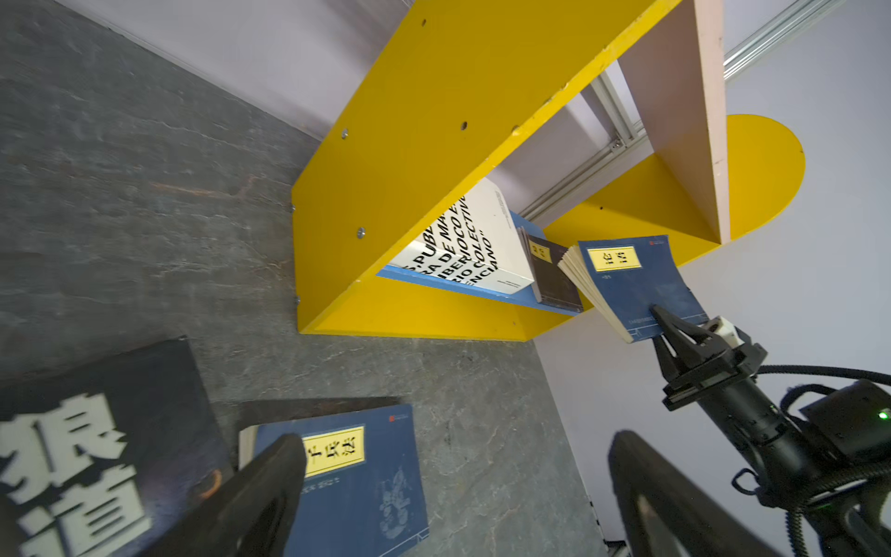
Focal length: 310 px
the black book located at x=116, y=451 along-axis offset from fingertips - 78 millimeters
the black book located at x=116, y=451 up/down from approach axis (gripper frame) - down by 104 millimeters
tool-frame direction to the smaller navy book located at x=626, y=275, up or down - down
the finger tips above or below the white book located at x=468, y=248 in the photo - below
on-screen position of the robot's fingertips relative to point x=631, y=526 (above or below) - above
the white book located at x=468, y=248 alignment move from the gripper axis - right by 22 millimeters, down by 38 millimeters
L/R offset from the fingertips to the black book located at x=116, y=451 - left by 221 millimeters
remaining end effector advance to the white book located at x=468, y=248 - 246 millimeters
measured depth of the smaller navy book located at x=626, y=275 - 408 millimeters
